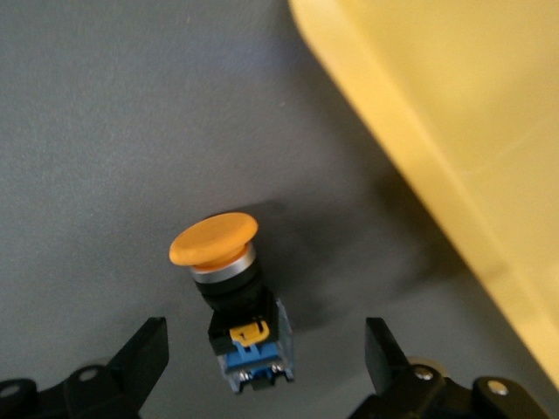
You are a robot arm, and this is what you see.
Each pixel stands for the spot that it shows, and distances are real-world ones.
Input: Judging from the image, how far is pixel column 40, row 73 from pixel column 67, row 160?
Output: 3.7 centimetres
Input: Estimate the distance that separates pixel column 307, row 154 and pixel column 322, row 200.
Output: 2.4 centimetres
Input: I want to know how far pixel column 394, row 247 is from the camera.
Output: 17.0 centimetres
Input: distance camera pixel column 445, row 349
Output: 19.3 centimetres
